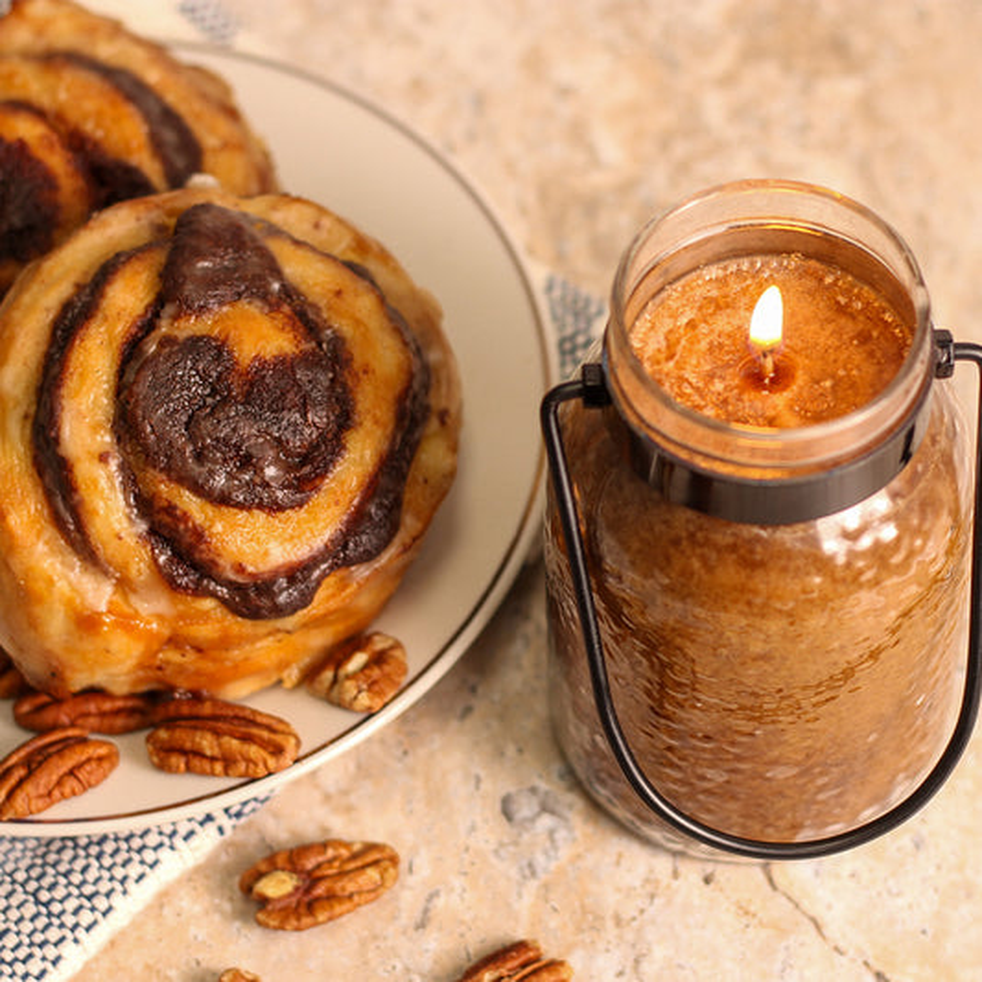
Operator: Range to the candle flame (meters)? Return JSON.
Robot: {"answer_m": 0.452}
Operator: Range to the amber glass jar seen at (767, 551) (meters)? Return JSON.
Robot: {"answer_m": 0.451}
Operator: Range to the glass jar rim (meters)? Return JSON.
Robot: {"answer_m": 0.426}
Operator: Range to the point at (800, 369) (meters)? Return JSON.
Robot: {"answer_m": 0.458}
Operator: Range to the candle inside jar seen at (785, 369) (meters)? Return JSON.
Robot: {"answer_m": 0.457}
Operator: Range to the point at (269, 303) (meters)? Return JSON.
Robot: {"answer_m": 0.533}
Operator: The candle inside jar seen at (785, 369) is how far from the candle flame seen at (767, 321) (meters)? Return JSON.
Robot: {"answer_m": 0.012}
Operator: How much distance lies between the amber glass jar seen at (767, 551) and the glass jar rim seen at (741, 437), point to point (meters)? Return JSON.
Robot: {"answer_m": 0.035}
